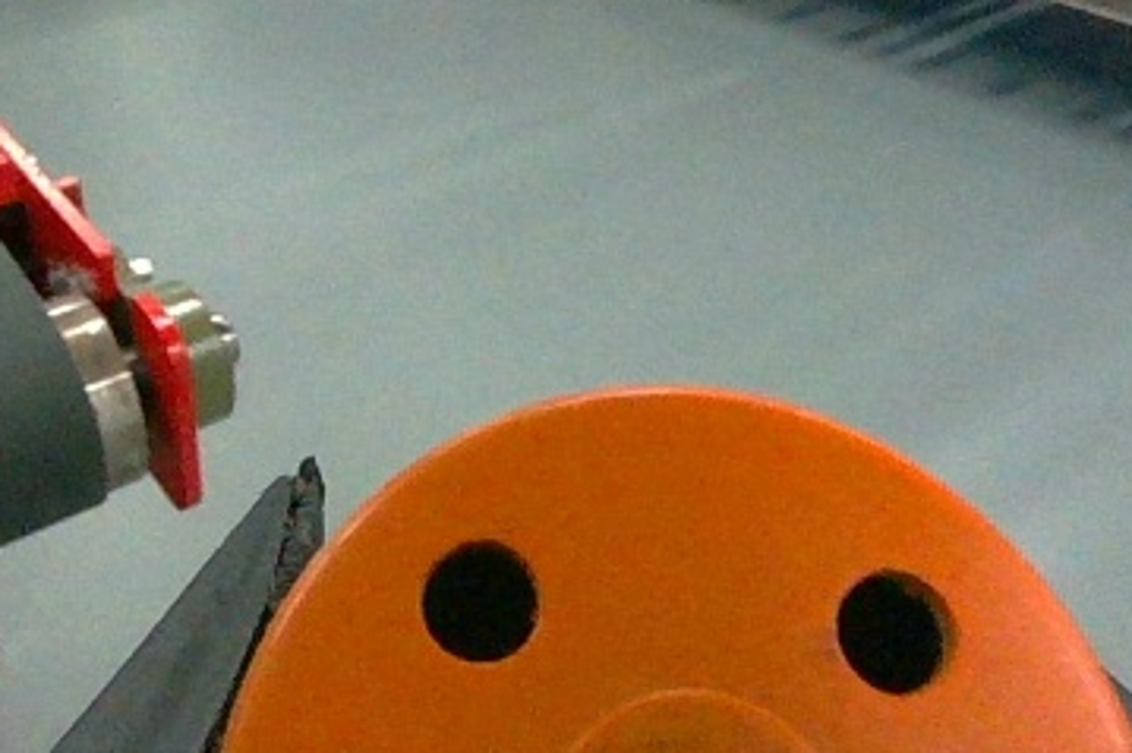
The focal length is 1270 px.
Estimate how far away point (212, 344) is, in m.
0.54
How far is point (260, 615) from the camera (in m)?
0.07
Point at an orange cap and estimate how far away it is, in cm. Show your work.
Location: (685, 710)
Edge pixels: (247, 675), (1105, 675)
Size in pixels = 1105 - 247 = 858 px
Physical size ≈ 4.5 cm
Depth = focal length · physical size / size in pixels = 1270 · 4.5 / 858 = 6.7 cm
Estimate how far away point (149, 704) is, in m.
0.07
